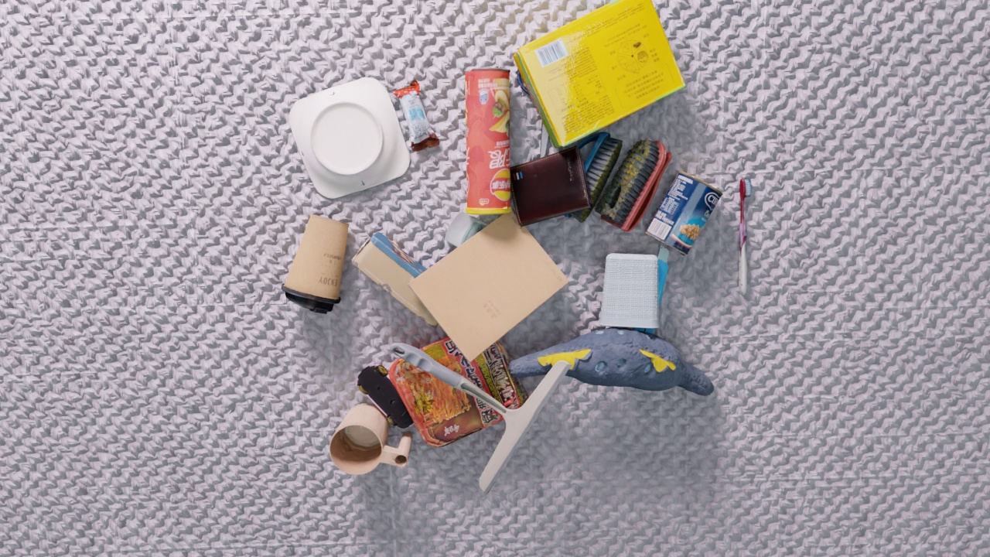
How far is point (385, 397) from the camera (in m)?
1.151
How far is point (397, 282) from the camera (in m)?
1.079
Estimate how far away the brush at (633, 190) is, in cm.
110.2
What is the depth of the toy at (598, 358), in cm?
110.3
